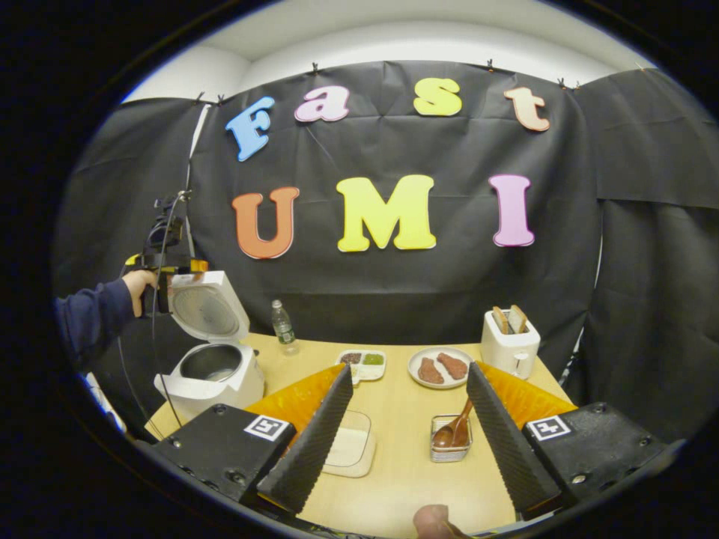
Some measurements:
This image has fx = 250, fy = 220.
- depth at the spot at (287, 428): 7 centimeters
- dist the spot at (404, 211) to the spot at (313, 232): 35 centimeters
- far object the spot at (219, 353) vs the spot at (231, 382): the spot at (219, 353)
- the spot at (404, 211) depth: 85 centimeters
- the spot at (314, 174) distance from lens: 89 centimeters
